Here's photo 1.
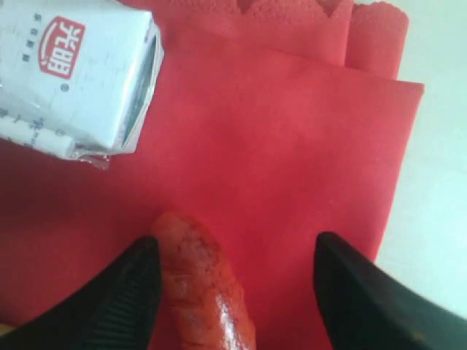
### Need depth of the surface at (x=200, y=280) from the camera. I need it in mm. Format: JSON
{"answer_mm": 130}

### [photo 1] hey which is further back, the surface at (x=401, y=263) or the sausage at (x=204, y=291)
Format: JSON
{"answer": "surface at (x=401, y=263)"}

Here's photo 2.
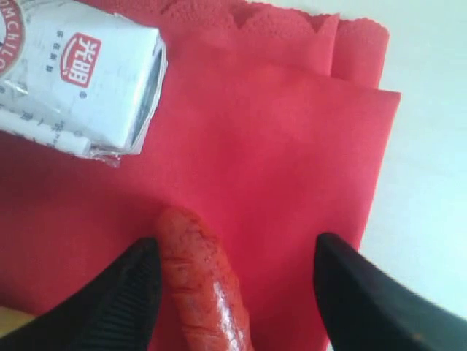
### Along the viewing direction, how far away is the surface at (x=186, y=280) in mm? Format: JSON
{"answer_mm": 145}

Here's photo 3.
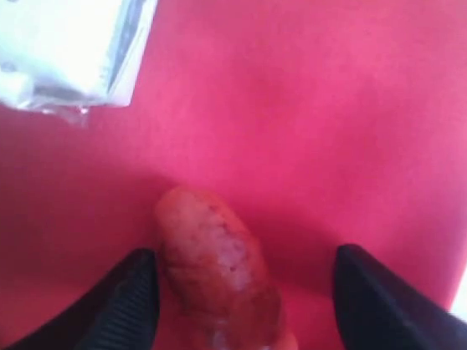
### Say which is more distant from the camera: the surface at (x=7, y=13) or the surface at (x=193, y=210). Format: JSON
{"answer": "surface at (x=193, y=210)"}

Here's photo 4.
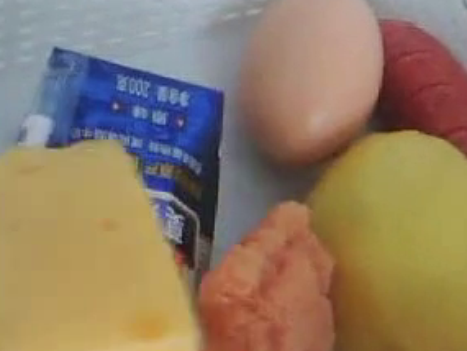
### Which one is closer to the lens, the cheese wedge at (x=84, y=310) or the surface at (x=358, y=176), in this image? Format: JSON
{"answer": "cheese wedge at (x=84, y=310)"}

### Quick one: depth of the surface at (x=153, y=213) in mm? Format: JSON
{"answer_mm": 148}

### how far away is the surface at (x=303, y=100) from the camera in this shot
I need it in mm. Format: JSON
{"answer_mm": 230}

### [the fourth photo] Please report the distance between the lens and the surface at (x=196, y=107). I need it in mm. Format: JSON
{"answer_mm": 201}

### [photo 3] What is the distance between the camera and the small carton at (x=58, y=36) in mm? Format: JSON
{"answer_mm": 77}

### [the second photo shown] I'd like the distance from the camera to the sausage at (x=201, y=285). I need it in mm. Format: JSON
{"answer_mm": 143}

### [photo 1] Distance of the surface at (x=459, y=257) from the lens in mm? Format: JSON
{"answer_mm": 166}

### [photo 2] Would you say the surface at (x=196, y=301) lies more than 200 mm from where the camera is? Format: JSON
{"answer": false}

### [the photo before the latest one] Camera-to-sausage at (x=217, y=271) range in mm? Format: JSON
{"answer_mm": 107}

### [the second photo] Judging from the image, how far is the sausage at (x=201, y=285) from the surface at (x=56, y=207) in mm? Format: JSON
{"answer_mm": 74}

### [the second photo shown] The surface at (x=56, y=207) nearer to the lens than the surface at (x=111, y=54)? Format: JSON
{"answer": false}

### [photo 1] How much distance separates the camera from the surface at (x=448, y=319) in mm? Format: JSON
{"answer_mm": 69}

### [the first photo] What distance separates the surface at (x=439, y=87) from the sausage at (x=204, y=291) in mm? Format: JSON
{"answer_mm": 135}

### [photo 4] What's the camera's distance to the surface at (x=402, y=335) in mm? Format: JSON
{"answer_mm": 196}

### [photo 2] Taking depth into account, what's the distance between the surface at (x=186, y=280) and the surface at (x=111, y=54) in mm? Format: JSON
{"answer_mm": 89}

